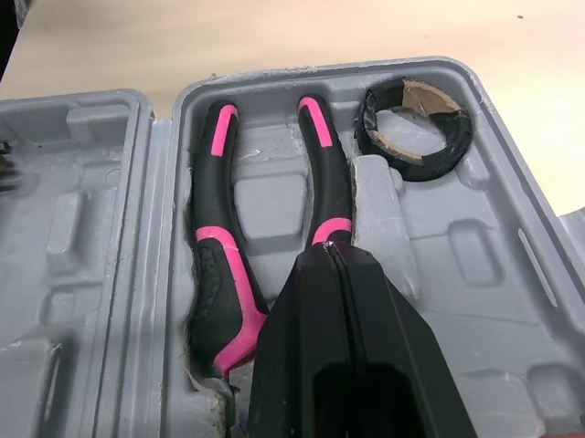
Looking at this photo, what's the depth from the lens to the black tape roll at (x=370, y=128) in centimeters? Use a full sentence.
The distance from the camera to the black tape roll at (x=370, y=128) is 13.6 centimeters.

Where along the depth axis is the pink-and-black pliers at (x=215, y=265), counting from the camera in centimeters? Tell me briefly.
The depth at the pink-and-black pliers at (x=215, y=265) is 10.9 centimeters.

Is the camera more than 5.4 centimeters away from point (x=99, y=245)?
Yep

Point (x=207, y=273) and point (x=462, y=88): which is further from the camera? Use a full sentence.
Between point (x=207, y=273) and point (x=462, y=88), the object deeper in the scene is point (x=462, y=88).

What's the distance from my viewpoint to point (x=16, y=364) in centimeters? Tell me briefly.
The z-distance from the camera to point (x=16, y=364) is 9.8 centimeters.

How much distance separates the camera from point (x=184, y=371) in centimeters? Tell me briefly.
Point (x=184, y=371) lies at roughly 9.6 centimeters from the camera.

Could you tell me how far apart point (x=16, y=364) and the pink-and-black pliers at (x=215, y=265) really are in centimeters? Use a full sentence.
The actual distance between point (x=16, y=364) and the pink-and-black pliers at (x=215, y=265) is close to 6.0 centimeters.

